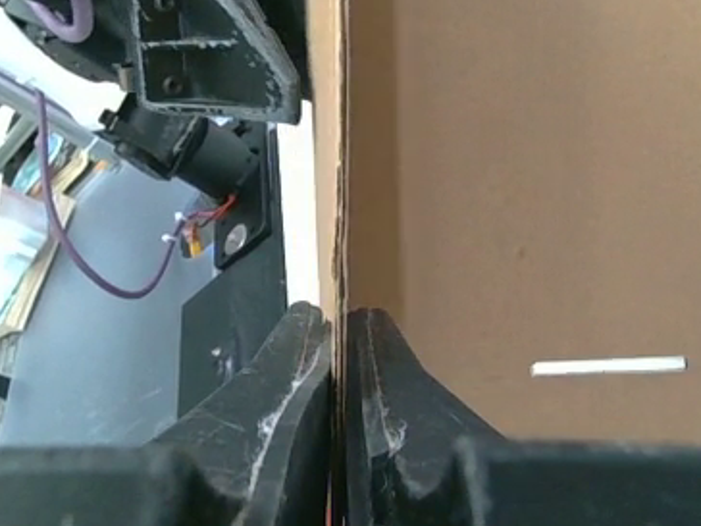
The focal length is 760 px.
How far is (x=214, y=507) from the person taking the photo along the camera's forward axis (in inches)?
1.33

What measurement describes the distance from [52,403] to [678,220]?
76.0 centimetres

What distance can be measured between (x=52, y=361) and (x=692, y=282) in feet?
2.644

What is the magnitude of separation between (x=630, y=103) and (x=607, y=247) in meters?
0.040

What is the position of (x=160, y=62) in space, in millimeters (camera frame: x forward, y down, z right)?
(269, -72, -68)

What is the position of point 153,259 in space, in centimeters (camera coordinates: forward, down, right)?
(80.0, -0.5, -20.8)

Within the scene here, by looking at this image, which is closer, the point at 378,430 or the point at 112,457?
the point at 112,457

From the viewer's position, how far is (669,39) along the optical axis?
20.3 centimetres

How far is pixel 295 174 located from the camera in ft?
2.158

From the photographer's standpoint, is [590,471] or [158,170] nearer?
[590,471]

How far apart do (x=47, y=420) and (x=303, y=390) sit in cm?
80.4

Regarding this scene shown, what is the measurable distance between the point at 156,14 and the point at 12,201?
0.831 m

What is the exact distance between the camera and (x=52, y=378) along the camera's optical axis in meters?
0.857

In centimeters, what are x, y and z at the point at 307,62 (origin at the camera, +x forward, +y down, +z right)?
(26.2, -7.0, -1.5)

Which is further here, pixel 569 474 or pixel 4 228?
pixel 4 228

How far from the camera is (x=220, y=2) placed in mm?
236

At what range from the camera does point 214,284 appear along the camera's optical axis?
674 millimetres

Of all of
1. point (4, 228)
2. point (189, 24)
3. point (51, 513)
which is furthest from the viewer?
point (4, 228)

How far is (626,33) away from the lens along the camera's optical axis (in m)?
0.201

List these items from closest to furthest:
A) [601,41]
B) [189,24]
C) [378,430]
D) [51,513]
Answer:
[51,513] → [378,430] → [601,41] → [189,24]

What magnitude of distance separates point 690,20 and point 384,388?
161 mm

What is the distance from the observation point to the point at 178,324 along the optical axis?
0.694 metres

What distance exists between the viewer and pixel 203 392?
2.010 feet
